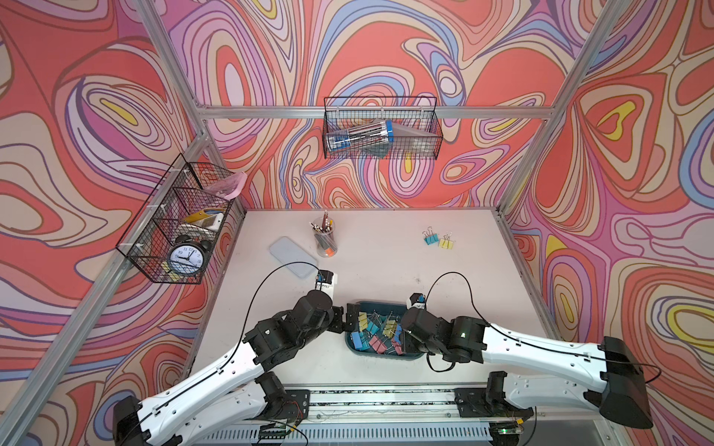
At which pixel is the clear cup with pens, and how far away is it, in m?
(323, 230), 0.948 m
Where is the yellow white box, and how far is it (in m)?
(212, 218), 0.756 m
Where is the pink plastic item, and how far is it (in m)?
(229, 187), 0.786 m
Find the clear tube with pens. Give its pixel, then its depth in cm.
(376, 133), 79.7 cm
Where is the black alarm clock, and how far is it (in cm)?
(187, 258), 68.7 cm
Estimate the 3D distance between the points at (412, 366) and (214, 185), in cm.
83.8
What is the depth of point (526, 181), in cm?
110.0
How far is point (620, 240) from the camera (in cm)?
69.9
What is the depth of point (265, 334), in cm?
51.7
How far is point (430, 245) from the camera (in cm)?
109.7
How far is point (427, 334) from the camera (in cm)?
58.3
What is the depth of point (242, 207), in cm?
122.7
